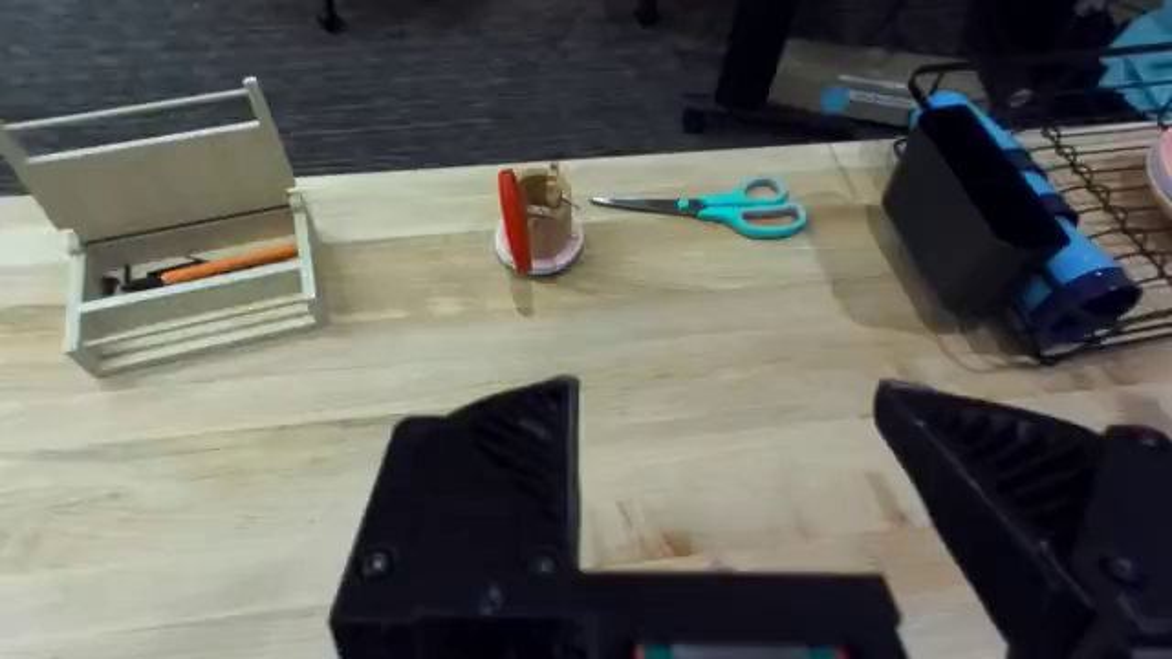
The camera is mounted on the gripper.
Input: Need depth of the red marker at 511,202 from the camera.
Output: approximately 48.8 cm
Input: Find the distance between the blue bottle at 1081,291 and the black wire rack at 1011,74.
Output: approximately 205.4 cm
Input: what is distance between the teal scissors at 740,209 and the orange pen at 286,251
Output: approximately 42.2 cm
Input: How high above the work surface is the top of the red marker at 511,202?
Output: approximately 12.9 cm
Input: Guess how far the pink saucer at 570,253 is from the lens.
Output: approximately 60.0 cm
